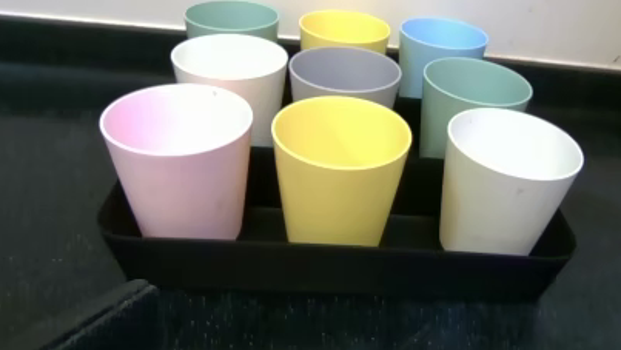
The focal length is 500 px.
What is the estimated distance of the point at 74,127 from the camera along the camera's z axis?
430mm

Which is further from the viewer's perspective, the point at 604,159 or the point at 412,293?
the point at 604,159

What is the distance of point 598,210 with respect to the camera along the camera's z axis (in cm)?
37.2

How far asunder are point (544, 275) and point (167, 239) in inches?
8.20

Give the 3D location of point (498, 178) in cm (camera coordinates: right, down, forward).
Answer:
(9.8, 0.2, 25.0)

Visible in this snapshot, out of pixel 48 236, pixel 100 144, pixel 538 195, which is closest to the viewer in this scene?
pixel 538 195

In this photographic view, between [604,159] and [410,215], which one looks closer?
[410,215]

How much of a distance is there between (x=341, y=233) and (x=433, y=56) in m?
0.195

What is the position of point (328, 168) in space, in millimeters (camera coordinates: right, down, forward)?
(10, -3, 249)

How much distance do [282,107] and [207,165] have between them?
0.421 feet

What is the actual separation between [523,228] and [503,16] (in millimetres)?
293

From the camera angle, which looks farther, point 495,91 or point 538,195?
point 495,91

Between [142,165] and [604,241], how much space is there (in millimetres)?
314

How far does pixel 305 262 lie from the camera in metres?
0.276

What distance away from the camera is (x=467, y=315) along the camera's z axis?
0.935ft

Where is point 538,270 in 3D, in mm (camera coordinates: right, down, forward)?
(130, 54, 269)

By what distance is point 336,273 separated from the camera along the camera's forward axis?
0.280 meters

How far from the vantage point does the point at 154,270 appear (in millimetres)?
284

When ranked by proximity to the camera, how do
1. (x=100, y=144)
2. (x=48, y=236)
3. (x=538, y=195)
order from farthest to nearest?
(x=100, y=144), (x=48, y=236), (x=538, y=195)

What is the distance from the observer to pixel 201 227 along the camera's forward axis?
28.4 centimetres

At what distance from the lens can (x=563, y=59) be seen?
49.9cm

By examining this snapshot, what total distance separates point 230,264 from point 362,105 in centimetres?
12.1

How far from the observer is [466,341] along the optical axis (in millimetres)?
271
